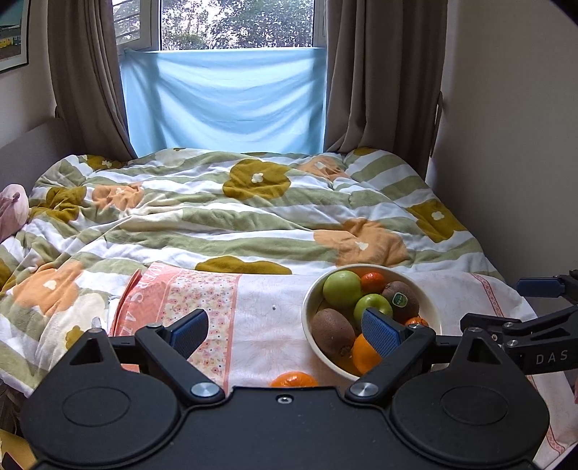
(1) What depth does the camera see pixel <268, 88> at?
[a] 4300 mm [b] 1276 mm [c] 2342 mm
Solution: b
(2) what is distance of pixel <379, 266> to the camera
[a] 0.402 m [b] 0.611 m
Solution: a
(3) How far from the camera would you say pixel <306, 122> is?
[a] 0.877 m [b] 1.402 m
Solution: b
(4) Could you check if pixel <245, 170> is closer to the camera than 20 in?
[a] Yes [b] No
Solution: b
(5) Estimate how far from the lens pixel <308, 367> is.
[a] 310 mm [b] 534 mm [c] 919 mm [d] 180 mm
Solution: a
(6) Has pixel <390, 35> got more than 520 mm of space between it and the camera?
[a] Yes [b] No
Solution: a
